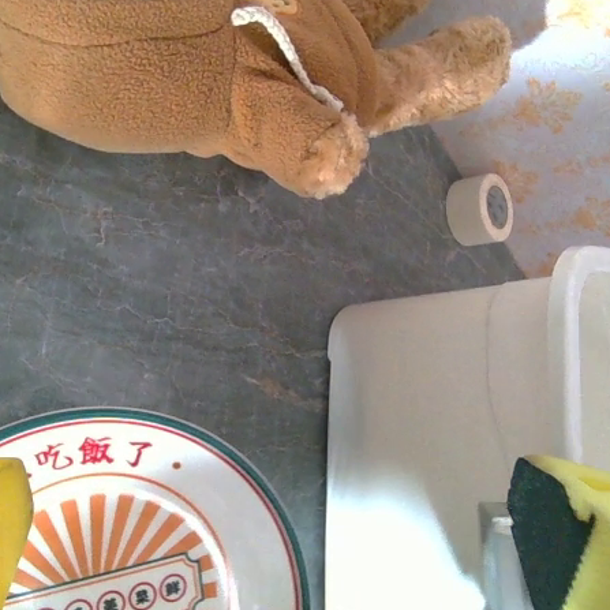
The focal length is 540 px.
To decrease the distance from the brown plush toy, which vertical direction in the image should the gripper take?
up
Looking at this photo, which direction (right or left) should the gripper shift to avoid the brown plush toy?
right
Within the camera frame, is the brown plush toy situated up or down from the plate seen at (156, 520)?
up
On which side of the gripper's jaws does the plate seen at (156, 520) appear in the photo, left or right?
left
